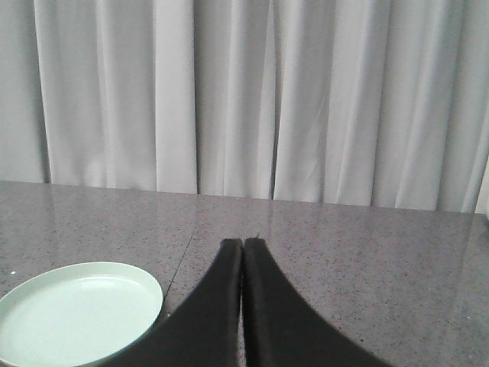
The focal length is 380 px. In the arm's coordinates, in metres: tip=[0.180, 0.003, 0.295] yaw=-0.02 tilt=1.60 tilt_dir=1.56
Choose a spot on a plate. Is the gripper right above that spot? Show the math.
Plate: at (76, 314)
Spot straight below the gripper: below the picture
Error right in the picture ~ -0.179 m
Error up in the picture ~ 0.249 m
Picture right, in the arm's axes = (cos(yaw), sin(yaw)) = (cos(-0.02), sin(-0.02)) = (1.000, -0.020)
Picture up, in the arm's axes = (-sin(yaw), cos(yaw)) = (0.020, 1.000)
Move = error right * picture right + error up * picture up = -0.179 * (1.000, -0.020) + 0.249 * (0.020, 1.000) = (-0.174, 0.253) m
New position = tip + move = (0.180, 0.003) + (-0.174, 0.253) = (0.006, 0.256) m
Distance to move = sqrt((-0.174)**2 + 0.253**2) = 0.307 m
Lined up (within 0.02 m)? 0.307 >= 0.02, so no
